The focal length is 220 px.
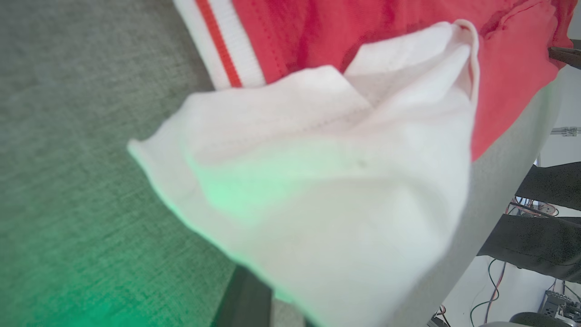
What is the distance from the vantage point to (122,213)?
0.06 meters

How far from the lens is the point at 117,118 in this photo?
0.200 feet

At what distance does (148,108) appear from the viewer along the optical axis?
0.06m

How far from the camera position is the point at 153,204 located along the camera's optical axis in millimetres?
66

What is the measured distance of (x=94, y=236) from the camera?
0.06 metres

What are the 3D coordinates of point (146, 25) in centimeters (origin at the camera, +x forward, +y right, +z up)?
(6.2, -4.1, 3.7)

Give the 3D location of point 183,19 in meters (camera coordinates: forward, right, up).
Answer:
(0.066, -0.032, 0.041)

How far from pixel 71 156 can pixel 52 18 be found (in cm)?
3.6

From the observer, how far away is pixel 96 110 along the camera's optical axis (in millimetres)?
59

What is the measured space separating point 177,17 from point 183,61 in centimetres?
1.3

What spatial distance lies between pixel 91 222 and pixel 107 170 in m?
0.01

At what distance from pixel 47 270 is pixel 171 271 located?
0.106 feet

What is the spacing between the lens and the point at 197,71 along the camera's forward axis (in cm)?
6.8

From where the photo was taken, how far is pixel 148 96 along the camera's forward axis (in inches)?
2.50

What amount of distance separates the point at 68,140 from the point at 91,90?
0.048ft

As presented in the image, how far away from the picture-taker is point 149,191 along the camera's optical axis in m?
0.07

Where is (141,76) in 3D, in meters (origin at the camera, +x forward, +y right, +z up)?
(0.062, -0.043, 0.023)
